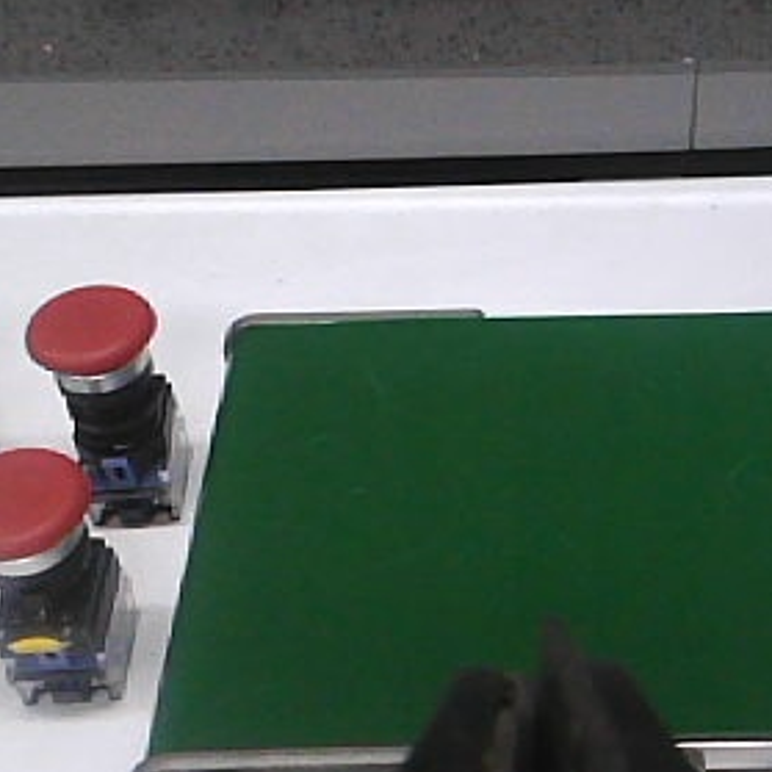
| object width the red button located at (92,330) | 4 cm. |
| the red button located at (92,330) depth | 41 cm. |
